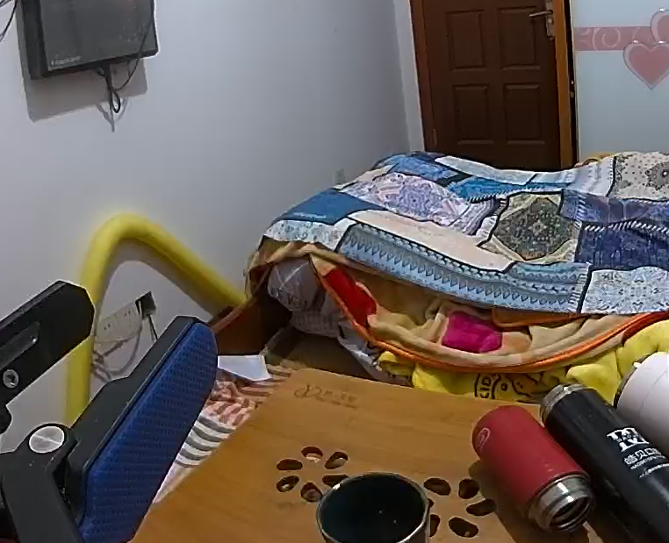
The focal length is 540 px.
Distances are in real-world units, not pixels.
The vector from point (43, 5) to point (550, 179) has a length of 135 centimeters.
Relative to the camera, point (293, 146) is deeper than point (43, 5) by 112 centimeters.
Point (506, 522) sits 40 centimeters from the camera.
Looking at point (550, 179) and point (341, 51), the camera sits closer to point (550, 179).
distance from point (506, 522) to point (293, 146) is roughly 194 centimeters
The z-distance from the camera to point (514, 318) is 77 centimeters.
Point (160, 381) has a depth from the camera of 11 centimeters.
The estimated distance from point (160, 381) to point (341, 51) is 253 centimeters.
